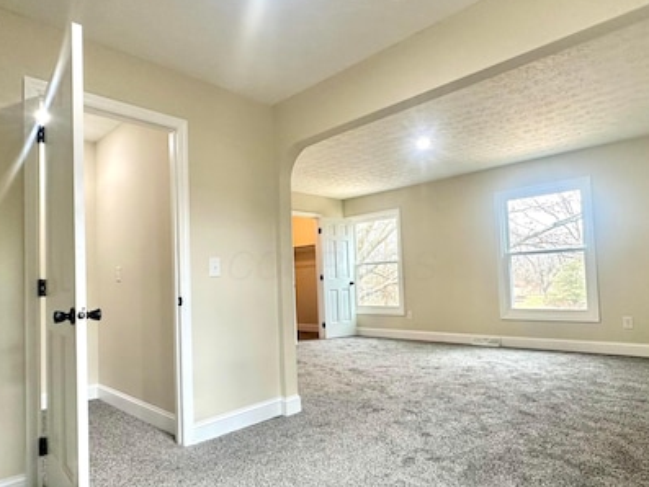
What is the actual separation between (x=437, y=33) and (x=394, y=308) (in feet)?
16.1

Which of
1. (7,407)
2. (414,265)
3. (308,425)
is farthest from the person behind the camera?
(414,265)

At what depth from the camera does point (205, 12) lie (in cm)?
212

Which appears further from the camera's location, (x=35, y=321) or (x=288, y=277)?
(x=288, y=277)

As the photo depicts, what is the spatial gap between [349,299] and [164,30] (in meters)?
5.32

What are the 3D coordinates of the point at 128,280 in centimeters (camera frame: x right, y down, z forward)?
(-153, 30, 333)

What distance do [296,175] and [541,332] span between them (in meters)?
3.68

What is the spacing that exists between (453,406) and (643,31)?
2653 mm

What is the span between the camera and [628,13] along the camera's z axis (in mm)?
1627

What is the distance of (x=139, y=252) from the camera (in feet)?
10.5

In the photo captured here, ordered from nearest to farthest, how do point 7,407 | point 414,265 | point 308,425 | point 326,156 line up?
point 7,407, point 308,425, point 326,156, point 414,265

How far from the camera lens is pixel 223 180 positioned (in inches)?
113

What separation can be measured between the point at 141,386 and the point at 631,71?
13.7 feet

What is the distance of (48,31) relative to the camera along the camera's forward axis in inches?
86.0

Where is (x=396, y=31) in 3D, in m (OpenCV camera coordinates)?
(0.38, -1.11, 2.30)

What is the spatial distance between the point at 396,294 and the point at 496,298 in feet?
5.28

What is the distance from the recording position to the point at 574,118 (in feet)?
12.8

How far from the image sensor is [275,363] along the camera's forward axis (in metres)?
3.04

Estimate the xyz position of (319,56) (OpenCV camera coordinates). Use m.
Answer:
(-0.03, -1.09, 2.54)

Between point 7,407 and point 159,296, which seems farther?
point 159,296

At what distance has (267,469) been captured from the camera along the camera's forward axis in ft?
6.85

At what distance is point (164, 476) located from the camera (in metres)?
2.06

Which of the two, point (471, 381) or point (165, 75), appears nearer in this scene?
point (165, 75)
